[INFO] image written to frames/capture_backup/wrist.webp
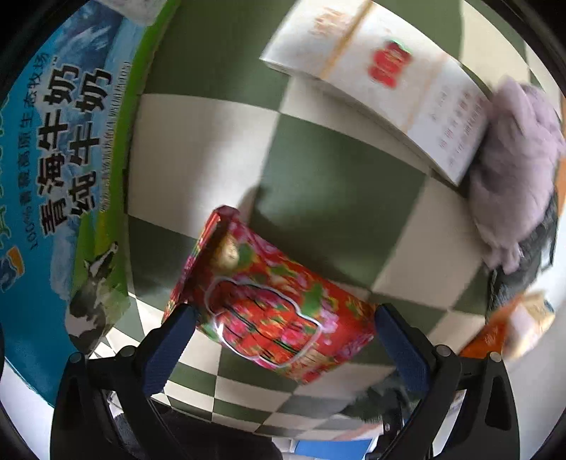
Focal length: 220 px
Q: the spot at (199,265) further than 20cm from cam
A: no
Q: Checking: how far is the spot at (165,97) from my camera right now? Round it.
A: Somewhere near 8cm.
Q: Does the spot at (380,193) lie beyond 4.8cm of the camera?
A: yes
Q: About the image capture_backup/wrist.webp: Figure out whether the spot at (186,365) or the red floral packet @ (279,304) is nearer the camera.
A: The red floral packet @ (279,304) is closest.
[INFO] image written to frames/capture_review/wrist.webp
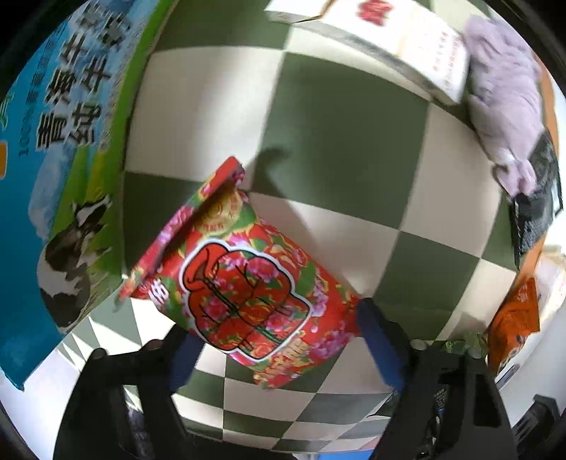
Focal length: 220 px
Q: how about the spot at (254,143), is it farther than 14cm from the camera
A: no
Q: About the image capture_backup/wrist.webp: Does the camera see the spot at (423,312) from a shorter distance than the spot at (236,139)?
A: no
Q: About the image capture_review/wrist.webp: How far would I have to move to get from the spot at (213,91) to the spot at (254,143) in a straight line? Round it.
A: roughly 3cm
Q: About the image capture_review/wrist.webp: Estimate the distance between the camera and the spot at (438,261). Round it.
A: It's roughly 9cm from the lens.
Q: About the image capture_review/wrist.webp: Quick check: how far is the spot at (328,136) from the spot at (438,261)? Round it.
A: Approximately 8cm.
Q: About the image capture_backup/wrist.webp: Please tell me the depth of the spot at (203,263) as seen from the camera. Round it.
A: About 10cm from the camera.
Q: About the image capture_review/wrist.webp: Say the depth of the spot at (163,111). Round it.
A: The depth is 7cm.
